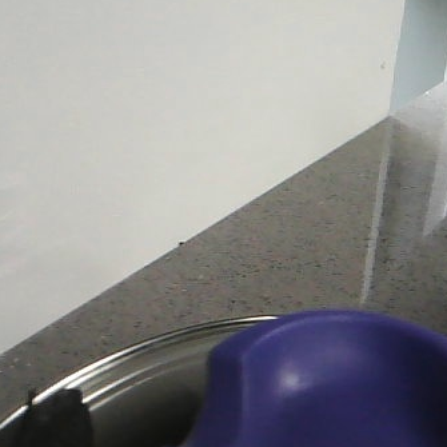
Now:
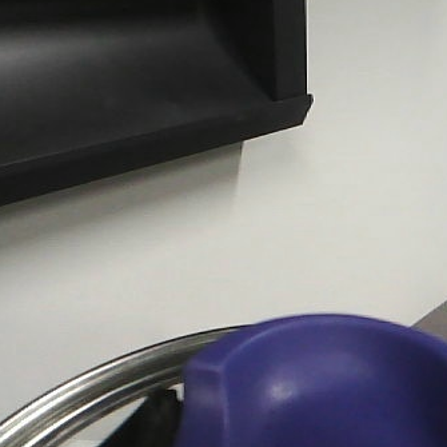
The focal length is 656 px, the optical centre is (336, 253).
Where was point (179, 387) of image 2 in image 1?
moved
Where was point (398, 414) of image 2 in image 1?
moved
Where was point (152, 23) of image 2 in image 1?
out of view
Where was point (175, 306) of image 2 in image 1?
out of view
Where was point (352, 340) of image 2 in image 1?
moved
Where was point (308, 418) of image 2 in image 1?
moved
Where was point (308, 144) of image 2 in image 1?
out of view
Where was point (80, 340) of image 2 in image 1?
out of view
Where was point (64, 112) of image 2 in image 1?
out of view
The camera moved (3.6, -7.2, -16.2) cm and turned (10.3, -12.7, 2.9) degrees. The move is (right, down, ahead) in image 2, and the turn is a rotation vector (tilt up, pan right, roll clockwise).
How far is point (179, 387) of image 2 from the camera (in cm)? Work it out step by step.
Match in image 1: it moved, so can't triangulate
Estimated depth: about 20.4 cm
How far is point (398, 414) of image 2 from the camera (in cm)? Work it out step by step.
Match in image 1: it moved, so can't triangulate
Estimated depth: about 11.6 cm
